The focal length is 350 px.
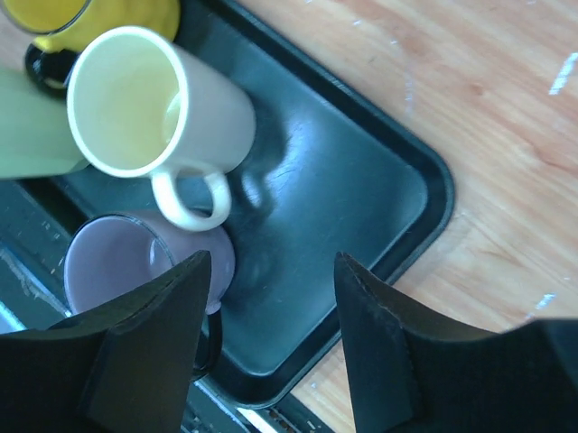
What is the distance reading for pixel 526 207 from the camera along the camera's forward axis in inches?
8.81

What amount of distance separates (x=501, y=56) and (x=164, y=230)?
0.775 ft

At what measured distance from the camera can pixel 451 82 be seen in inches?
9.04

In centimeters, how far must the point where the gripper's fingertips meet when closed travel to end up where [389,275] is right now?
11.1

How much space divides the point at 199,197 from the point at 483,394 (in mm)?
268

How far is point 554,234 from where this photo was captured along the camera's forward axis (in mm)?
220

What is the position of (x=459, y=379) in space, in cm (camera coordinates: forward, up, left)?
(4.9, -2.3, -2.4)

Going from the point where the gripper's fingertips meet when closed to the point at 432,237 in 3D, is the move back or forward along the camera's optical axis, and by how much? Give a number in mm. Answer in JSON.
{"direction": "forward", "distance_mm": 69}

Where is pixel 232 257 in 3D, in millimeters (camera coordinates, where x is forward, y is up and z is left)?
(278, -34, 43)

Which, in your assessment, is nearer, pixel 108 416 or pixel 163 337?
pixel 108 416

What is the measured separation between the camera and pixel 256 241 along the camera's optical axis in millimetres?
278

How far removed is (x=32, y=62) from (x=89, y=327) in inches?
9.55

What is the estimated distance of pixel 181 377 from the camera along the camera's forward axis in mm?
109

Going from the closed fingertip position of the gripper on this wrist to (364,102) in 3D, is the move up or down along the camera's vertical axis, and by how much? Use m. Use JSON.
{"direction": "up", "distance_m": 0.091}

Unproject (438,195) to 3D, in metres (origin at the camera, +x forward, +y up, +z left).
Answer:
(0.224, 0.012, -0.098)

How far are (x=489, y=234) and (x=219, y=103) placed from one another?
7.62 inches

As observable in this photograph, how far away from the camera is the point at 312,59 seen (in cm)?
23.0

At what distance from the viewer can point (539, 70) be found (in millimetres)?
215

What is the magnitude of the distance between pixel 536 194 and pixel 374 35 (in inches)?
5.88

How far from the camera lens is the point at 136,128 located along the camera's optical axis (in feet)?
0.797

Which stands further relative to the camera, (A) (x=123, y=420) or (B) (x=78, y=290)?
(B) (x=78, y=290)

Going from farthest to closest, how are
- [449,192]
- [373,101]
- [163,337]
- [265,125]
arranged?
[265,125], [373,101], [449,192], [163,337]

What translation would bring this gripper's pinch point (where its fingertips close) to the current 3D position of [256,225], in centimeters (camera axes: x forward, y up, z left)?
(12.8, 1.1, 1.7)

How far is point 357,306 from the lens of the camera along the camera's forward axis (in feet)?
0.333

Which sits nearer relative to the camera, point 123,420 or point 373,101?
point 123,420

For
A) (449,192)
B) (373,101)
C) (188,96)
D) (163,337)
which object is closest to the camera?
(163,337)

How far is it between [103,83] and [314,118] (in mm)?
140
